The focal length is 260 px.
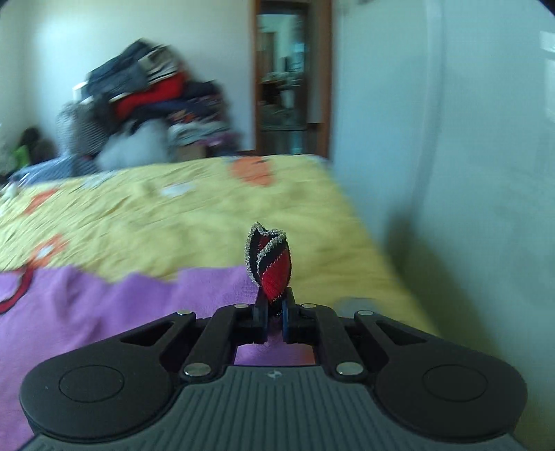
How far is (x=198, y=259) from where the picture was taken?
0.265 m

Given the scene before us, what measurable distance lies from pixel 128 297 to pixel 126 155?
180.1 centimetres

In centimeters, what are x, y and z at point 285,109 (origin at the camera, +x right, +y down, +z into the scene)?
(15.9, -191.1, 361.4)

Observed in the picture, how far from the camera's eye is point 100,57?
158.8 cm

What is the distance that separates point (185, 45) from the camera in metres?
1.697

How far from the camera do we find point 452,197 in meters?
0.425

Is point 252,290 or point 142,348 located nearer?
point 142,348

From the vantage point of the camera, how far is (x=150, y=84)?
4.720 ft

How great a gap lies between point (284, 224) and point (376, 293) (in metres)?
0.143

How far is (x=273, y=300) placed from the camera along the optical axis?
0.362 ft

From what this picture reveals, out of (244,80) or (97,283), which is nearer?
(97,283)

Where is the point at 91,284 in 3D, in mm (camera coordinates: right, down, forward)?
(-198, 54, 226)

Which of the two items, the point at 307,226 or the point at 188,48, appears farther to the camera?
the point at 188,48

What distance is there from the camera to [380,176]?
758mm

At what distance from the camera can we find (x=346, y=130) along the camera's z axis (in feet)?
3.416

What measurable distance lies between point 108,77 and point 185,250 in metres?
2.046

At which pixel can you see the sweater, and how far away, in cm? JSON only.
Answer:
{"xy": [104, 312], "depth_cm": 19.1}

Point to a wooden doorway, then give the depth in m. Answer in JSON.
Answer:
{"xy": [288, 76], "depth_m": 3.333}

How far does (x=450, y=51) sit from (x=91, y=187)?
80.6cm

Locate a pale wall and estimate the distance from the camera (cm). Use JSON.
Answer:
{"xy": [451, 139], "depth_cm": 39.8}
